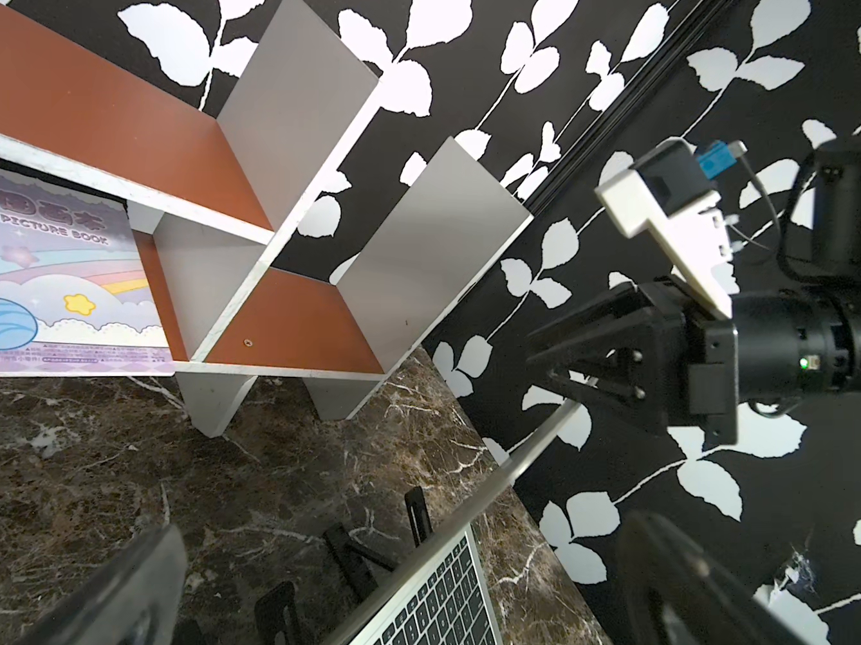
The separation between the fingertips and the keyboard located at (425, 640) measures 32.8 centimetres.
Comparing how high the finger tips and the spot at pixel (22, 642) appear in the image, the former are higher.
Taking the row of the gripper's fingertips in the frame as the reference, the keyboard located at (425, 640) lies below it.
